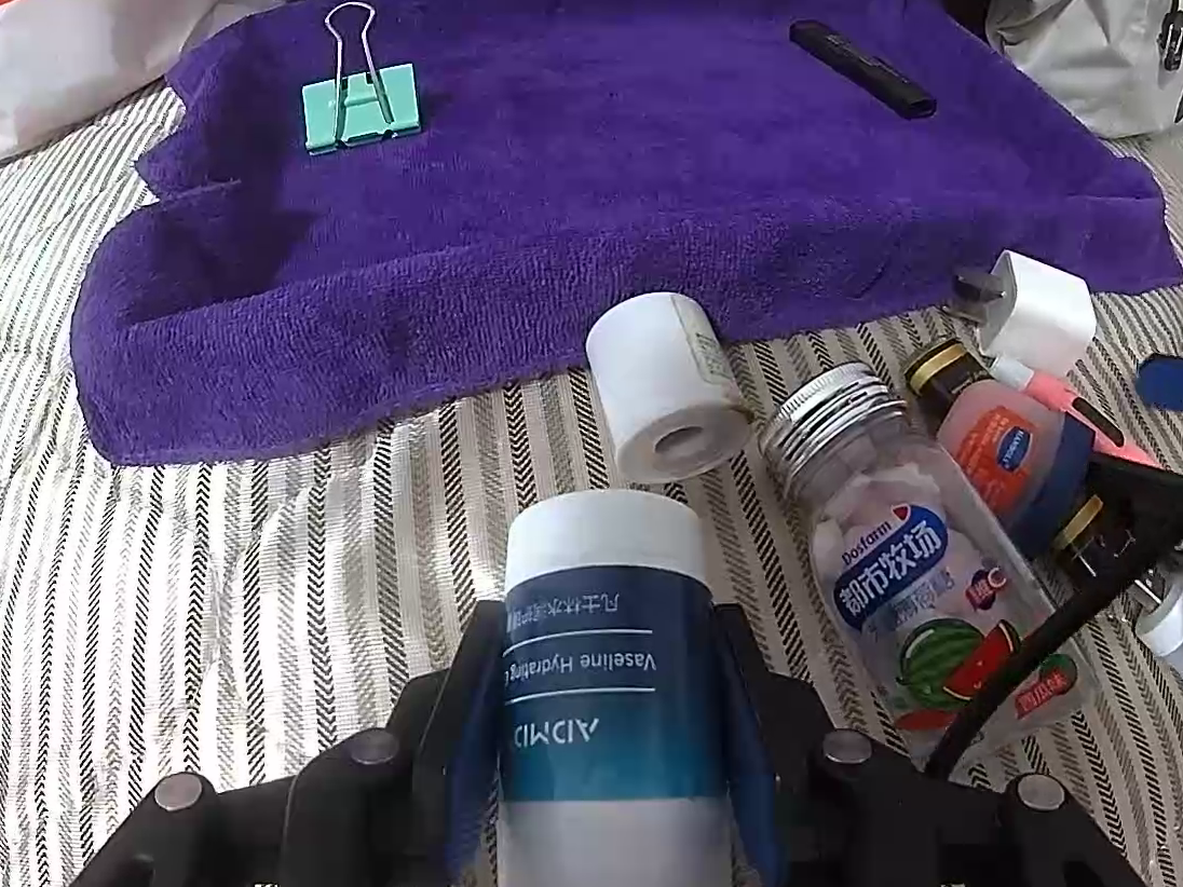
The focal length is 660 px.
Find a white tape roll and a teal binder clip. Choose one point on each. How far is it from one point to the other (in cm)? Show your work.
White tape roll: at (674, 408), depth ≈ 12.4 cm
Teal binder clip: at (375, 106), depth ≈ 19.9 cm
Difference across the image ≈ 14.7 cm
Depth difference = 19.9 − 12.4 = 7.5 cm
Distance = √(difference across the image² + depth difference²) = √(14.7² + 7.5²) = 16.5 cm
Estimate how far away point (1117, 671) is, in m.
0.119
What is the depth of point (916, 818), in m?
0.061
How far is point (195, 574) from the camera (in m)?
0.129
